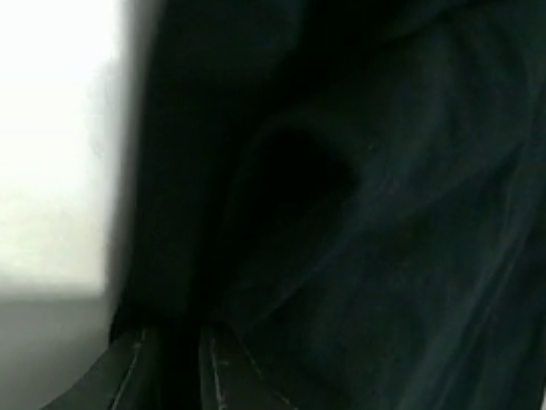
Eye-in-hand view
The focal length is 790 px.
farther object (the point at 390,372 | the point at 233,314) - the point at 390,372
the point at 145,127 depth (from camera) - 5.1 inches
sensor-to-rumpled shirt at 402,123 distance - 6.1 inches
